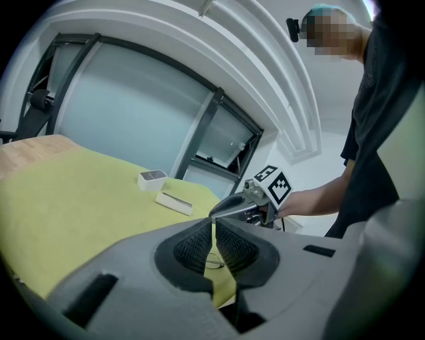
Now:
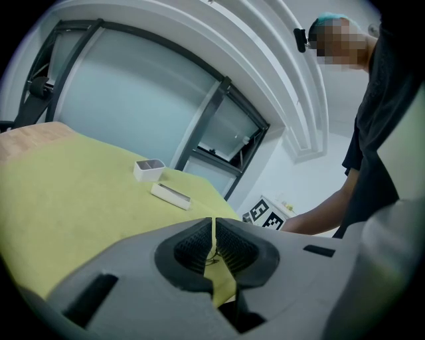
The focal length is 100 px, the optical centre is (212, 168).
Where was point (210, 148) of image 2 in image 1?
[207, 156]
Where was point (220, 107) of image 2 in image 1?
[215, 116]
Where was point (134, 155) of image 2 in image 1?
[137, 167]
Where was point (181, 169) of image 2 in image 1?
[181, 178]
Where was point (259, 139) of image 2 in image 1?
[254, 144]
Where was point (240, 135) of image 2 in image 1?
[235, 141]
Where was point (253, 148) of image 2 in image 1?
[249, 153]
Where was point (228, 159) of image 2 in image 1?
[226, 166]
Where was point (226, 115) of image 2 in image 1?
[221, 124]
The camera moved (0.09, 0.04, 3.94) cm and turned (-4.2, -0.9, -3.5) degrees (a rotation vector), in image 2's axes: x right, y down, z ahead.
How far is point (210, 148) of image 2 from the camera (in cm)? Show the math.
Match in image 1: (207, 156)
Lens distortion: small
Corrected for the turn = (207, 156) rotated by (4.2, 0.9, 3.5) degrees = (209, 148)
Disparity in x = 209 - 210 = -1 px, too small to triangulate
Estimated depth: about 136.6 cm
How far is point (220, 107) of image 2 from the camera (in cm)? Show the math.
Match in image 1: (215, 116)
Lens distortion: too large to triangulate
Estimated depth: about 112.0 cm
